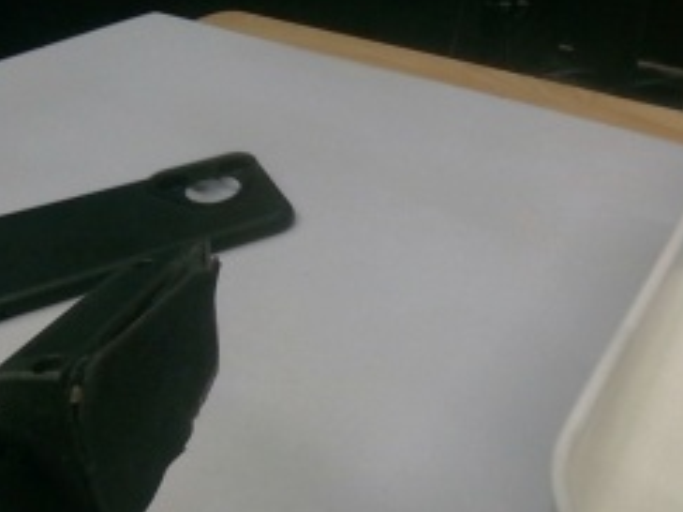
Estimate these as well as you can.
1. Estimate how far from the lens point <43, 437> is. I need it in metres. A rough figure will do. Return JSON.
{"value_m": 0.07}
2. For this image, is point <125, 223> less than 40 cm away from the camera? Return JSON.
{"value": true}
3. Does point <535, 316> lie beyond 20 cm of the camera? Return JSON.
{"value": true}
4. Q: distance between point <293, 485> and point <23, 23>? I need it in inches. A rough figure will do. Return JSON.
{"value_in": 49}
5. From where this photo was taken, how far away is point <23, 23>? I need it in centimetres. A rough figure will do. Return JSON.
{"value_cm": 120}
